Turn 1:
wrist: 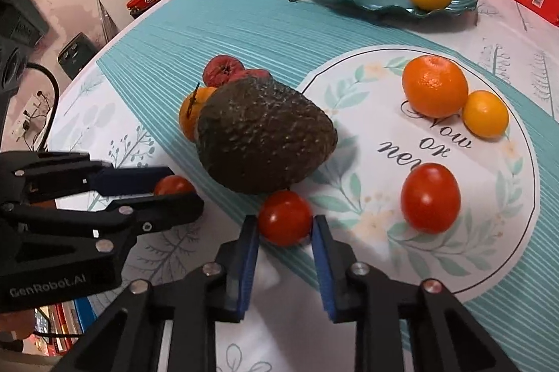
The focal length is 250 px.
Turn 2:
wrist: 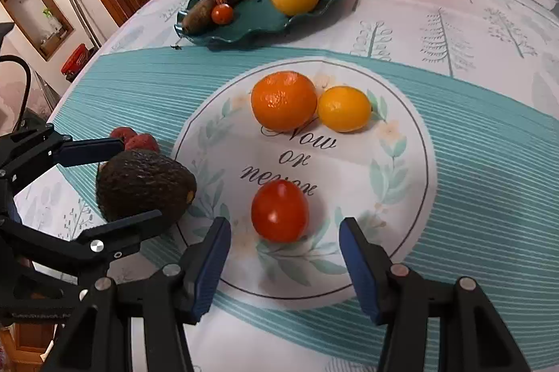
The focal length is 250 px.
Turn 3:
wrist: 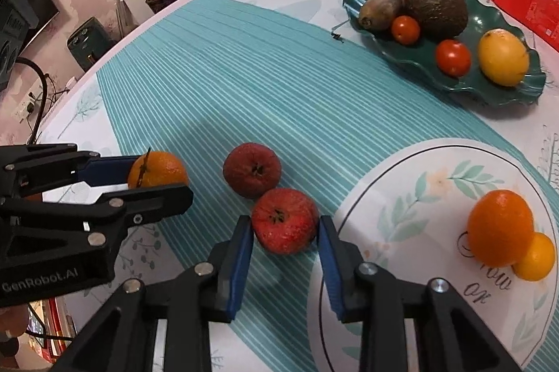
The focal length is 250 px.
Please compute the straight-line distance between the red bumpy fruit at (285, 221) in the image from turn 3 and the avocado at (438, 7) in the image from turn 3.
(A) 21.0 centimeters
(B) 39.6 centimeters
(A) 21.0 centimeters
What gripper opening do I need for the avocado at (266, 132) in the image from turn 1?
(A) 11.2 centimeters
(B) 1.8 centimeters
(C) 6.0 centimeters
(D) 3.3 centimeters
(C) 6.0 centimeters
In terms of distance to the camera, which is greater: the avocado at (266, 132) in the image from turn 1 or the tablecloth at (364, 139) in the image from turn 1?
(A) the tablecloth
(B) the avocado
(A) the tablecloth
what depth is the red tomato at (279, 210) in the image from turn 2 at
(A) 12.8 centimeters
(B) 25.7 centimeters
(A) 12.8 centimeters
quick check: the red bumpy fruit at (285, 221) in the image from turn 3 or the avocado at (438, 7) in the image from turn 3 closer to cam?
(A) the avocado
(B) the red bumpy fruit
(B) the red bumpy fruit
